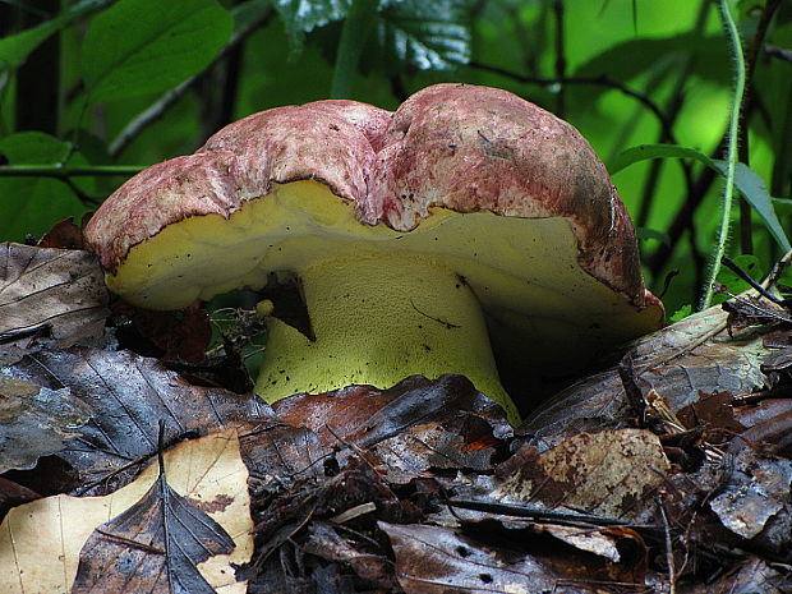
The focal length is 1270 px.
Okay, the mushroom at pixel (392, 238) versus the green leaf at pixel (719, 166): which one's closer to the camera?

mushroom

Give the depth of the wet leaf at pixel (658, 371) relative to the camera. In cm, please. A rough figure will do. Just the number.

33

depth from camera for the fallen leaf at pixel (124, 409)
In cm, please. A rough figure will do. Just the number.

30

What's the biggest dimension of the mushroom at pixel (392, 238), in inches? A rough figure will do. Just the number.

5

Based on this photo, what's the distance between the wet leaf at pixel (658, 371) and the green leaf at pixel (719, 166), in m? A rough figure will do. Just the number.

0.08

